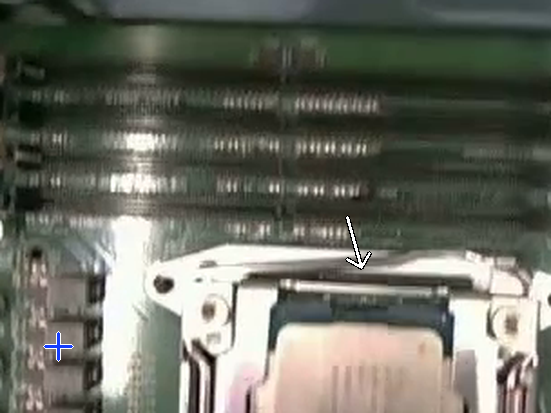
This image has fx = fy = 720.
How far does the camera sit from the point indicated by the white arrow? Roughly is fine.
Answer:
Approximately 17 cm
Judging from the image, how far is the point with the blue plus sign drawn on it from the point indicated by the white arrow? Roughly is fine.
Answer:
Approximately 7 cm
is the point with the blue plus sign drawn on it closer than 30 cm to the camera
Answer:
Yes
